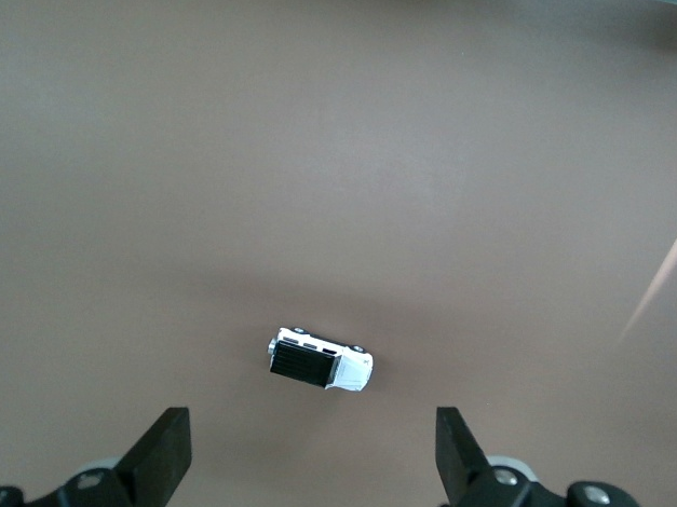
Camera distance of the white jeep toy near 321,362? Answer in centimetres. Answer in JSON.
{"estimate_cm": 50.5}
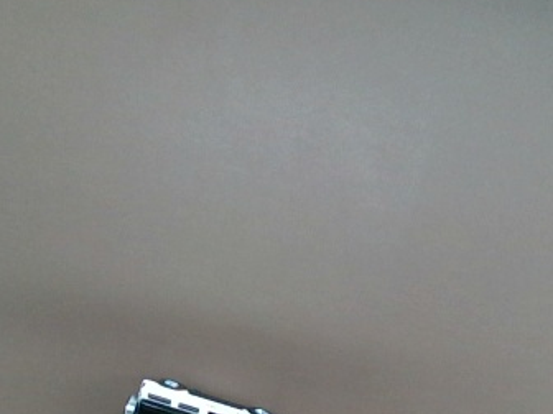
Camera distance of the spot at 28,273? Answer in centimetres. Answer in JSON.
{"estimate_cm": 53.2}
